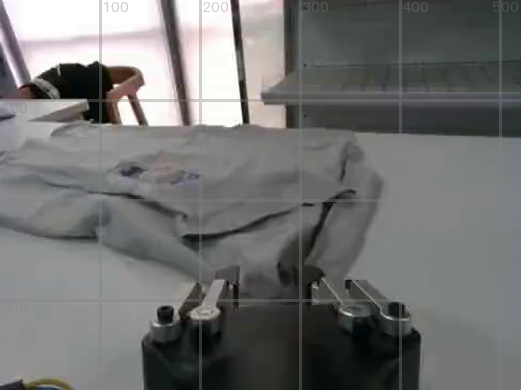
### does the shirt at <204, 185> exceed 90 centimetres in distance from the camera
no

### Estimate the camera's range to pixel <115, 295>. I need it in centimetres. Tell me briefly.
Maybe 26.0 centimetres.

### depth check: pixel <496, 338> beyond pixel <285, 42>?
no

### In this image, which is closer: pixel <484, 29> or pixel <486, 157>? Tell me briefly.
Pixel <486, 157> is nearer the lens.

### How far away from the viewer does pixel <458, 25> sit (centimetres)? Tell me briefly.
That's 115.9 centimetres.

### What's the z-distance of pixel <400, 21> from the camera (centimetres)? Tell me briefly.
Depth: 121.1 centimetres.

